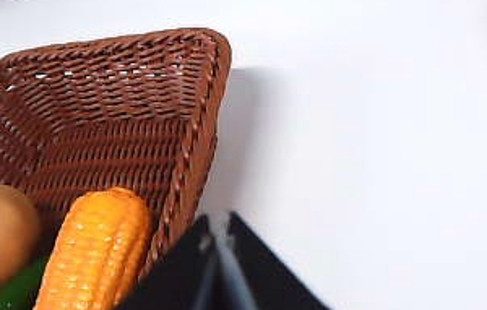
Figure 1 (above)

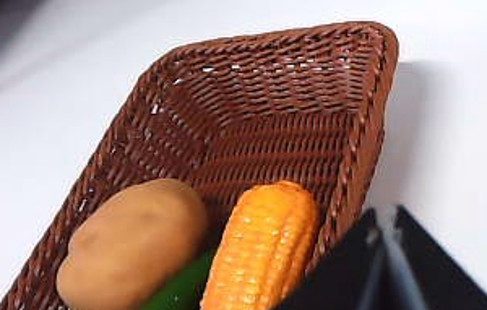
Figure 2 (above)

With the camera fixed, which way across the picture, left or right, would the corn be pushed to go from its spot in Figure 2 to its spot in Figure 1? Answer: left
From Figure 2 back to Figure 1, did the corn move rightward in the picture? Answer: no
